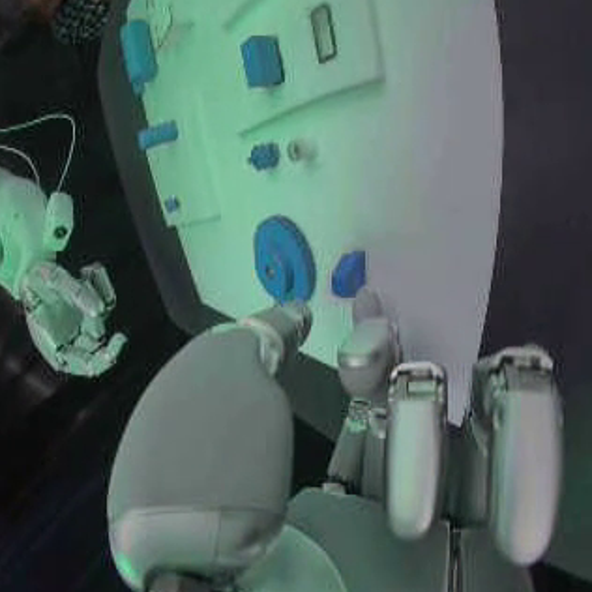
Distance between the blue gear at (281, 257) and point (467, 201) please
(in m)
About 0.13 metres, straight-line.
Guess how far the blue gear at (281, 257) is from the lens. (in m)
It's about 0.19 metres away.
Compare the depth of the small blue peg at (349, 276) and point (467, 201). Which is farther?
the small blue peg at (349, 276)
